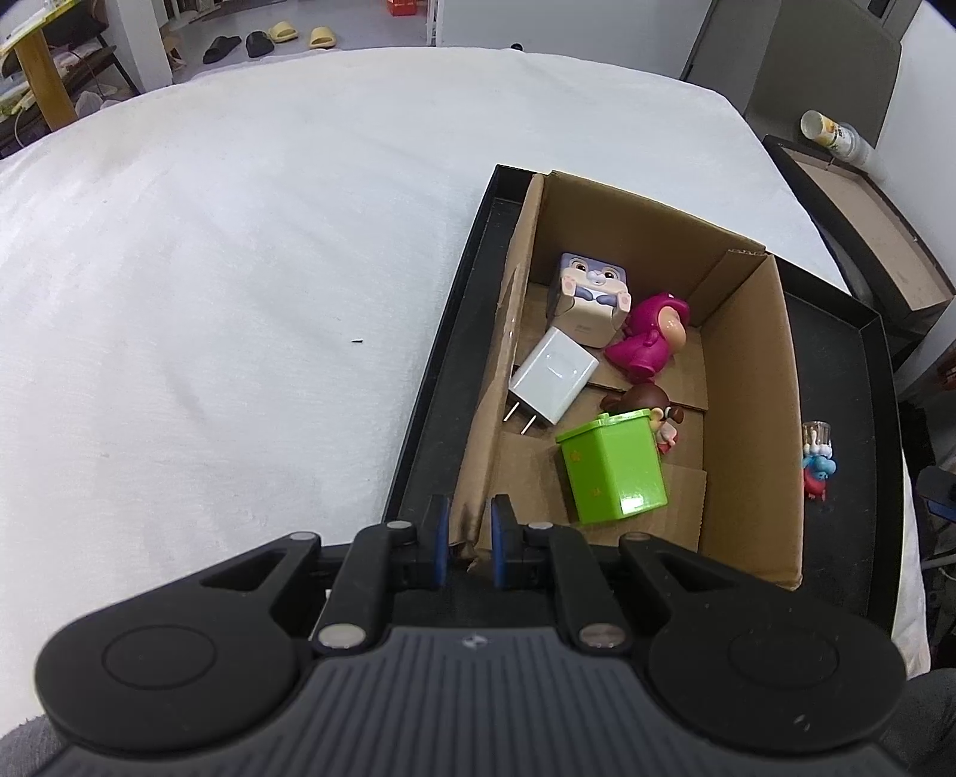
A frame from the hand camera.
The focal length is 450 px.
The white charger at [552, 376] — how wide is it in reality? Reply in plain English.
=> A gripper closing on the white charger at [552, 376] needs an opening of about 3.6 centimeters.
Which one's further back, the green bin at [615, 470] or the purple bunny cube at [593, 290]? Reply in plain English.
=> Between the green bin at [615, 470] and the purple bunny cube at [593, 290], the more distant from the lens is the purple bunny cube.
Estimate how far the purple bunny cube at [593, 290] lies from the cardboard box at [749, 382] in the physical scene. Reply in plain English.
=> Measured in 3D, the distance from the cardboard box at [749, 382] to the purple bunny cube at [593, 290] is 10.7 centimeters.
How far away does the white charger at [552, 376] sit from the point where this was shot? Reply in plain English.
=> The white charger at [552, 376] lies at roughly 24.5 centimeters from the camera.
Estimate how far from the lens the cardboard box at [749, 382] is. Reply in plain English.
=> The distance between the lens and the cardboard box at [749, 382] is 22.1 centimeters.
